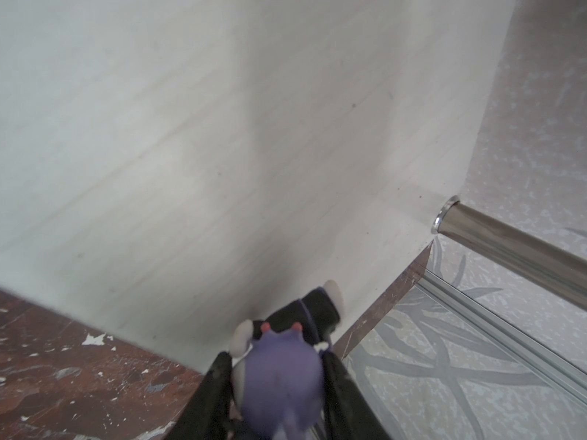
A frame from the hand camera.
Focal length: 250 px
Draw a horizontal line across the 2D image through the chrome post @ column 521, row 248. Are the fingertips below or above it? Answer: below
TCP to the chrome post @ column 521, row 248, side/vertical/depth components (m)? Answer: 0.157 metres right, then 0.004 metres up, then 0.068 metres forward
